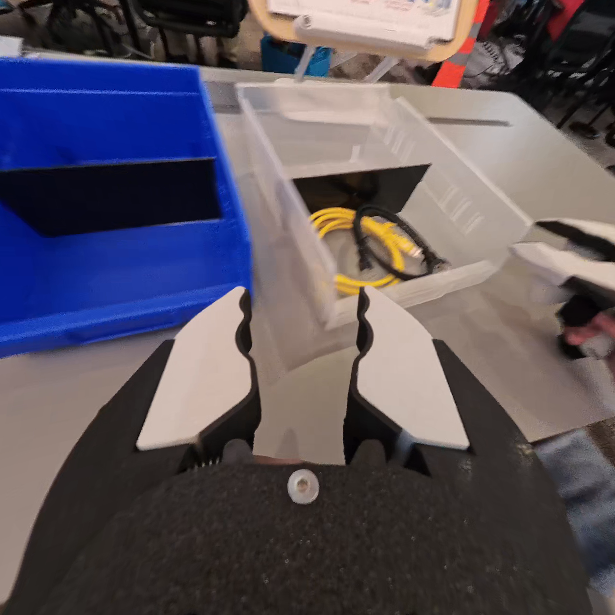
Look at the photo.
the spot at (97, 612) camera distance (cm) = 4
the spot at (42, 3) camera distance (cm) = 186
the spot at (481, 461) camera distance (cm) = 6
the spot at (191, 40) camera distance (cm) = 167
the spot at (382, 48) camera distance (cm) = 39
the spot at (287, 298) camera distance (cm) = 28
